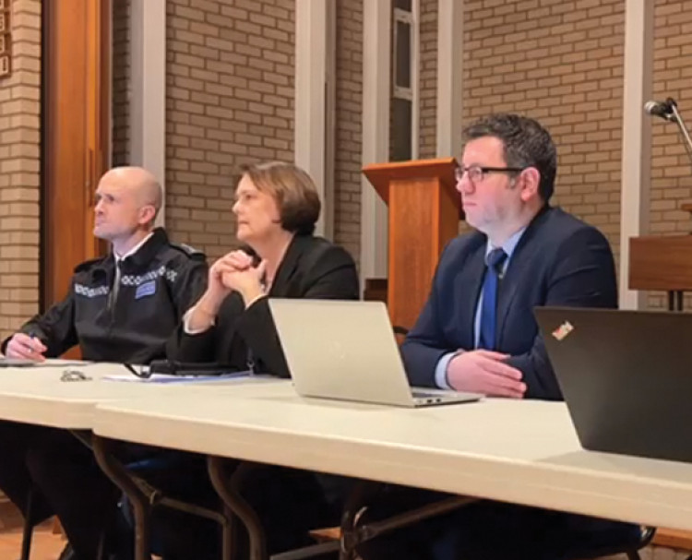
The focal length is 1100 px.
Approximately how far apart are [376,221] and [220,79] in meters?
1.74

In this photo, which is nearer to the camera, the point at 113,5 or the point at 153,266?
the point at 153,266

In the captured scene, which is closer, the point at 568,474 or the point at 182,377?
the point at 568,474

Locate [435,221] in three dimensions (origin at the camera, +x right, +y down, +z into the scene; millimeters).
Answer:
(361, -233, 4402)

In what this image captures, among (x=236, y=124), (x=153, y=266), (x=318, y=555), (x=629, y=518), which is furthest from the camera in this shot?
(x=236, y=124)

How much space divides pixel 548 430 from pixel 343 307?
1.39 ft

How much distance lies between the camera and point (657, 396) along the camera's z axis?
3.97 feet

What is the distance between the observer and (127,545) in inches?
108

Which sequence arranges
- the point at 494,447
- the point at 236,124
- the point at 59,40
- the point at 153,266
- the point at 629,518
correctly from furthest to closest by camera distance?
the point at 236,124
the point at 59,40
the point at 153,266
the point at 494,447
the point at 629,518

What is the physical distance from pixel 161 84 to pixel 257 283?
364cm

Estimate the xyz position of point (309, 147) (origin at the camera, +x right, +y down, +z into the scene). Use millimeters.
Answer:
(-225, -819, 6754)

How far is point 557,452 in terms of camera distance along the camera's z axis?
1297mm

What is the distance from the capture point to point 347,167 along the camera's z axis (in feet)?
24.8

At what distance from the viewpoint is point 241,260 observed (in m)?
2.56

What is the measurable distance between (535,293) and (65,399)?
98 cm

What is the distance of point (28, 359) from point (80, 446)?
42 cm

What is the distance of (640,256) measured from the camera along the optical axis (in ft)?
18.9

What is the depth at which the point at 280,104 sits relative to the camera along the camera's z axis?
262 inches

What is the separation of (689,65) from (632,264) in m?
2.23

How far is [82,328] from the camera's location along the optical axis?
3.26 m

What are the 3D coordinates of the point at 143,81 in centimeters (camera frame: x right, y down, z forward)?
(-108, -105, 582)

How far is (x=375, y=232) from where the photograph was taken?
24.8ft

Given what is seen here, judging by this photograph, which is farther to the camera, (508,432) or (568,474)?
(508,432)
